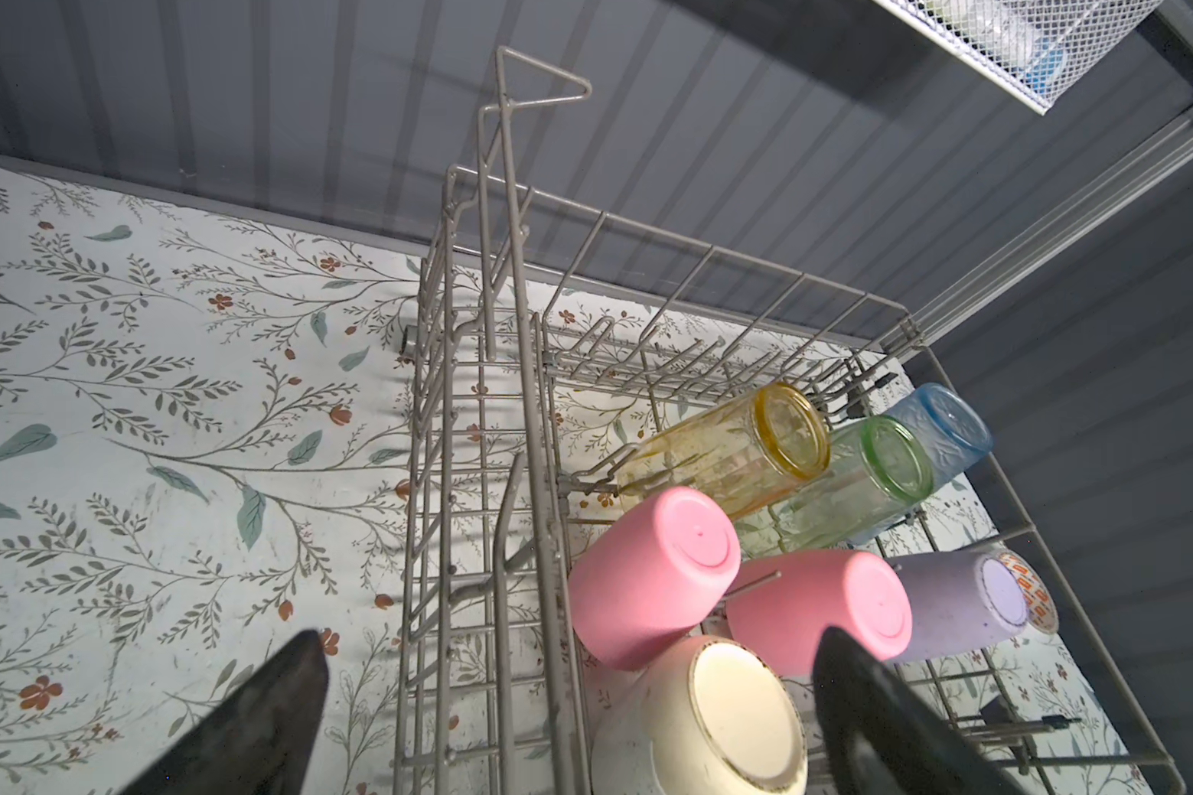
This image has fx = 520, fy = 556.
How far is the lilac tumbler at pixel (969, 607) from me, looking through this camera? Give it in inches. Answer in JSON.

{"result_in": 14.8}

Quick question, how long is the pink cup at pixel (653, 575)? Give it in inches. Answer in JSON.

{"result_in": 4.6}

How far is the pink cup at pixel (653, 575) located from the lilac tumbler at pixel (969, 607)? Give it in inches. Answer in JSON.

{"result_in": 10.5}

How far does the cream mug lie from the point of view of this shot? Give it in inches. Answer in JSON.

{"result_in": 9.6}

